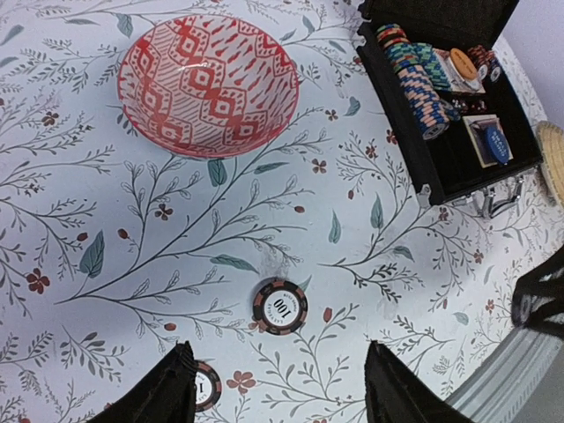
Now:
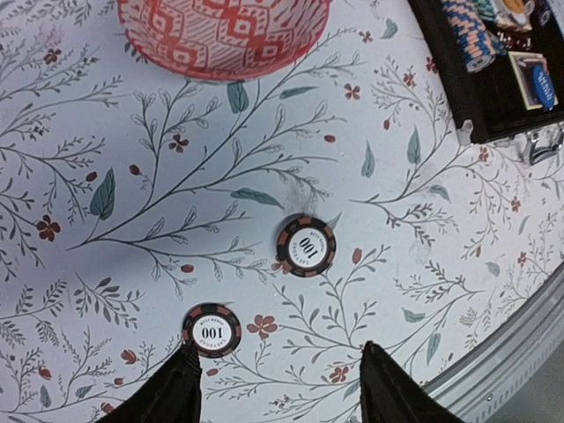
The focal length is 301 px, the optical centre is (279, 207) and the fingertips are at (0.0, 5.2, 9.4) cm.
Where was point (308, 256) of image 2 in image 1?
[282, 316]
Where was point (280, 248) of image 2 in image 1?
[256, 309]
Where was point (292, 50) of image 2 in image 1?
[266, 131]
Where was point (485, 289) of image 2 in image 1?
[455, 338]
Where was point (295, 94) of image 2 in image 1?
[268, 170]
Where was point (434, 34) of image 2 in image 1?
[393, 108]
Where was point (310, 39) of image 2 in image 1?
[282, 121]
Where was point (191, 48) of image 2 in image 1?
[177, 125]
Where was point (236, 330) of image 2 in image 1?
[216, 386]
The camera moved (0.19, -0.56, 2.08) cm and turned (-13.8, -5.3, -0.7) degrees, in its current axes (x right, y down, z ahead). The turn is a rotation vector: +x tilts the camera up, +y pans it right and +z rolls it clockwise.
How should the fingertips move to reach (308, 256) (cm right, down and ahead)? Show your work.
Same point in image 1: (282, 316)
Lens distortion: too large to triangulate
Depth ≈ 19.4 cm
Right of the camera = (x − centre x) × depth / focal length = (308 − 279) × 19.4 / 301 = 1.9 cm
Down from the camera = (y − centre y) × depth / focal length = (256 − 207) × 19.4 / 301 = 3.2 cm
Offset = (right, down, depth) − fingertips = (1.9, 3.2, 19.4) − (0.0, 5.2, 9.4) = (1.9, -2.0, 10.0) cm
Would the fingertips close on that exact spot? no
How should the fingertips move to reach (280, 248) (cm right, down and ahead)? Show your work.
Same point in image 1: (256, 309)
Lens distortion: too large to triangulate
Depth ≈ 19.0 cm
Right of the camera = (x − centre x) × depth / focal length = (280 − 279) × 19.0 / 301 = 0.1 cm
Down from the camera = (y − centre y) × depth / focal length = (248 − 207) × 19.0 / 301 = 2.6 cm
Offset = (right, down, depth) − fingertips = (0.1, 2.6, 19.0) − (0.0, 5.2, 9.4) = (0.1, -2.6, 9.6) cm
Would the fingertips close on that exact spot? no
